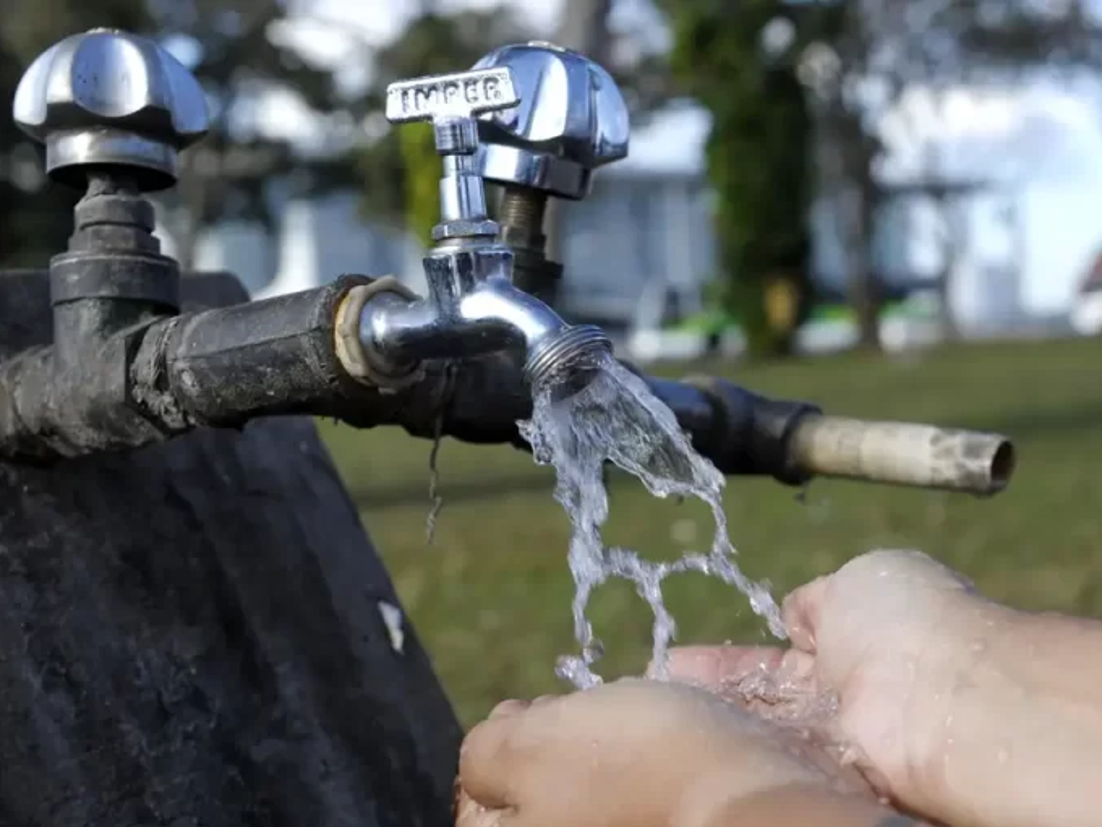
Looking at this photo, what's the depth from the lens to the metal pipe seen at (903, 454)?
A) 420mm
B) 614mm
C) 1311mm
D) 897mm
D)
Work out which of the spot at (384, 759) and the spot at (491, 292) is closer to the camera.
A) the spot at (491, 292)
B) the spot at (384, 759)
A)
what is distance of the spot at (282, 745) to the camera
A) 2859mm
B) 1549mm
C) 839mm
C)
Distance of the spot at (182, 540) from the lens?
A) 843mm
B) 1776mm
A)
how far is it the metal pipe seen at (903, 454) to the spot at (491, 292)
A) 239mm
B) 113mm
A)
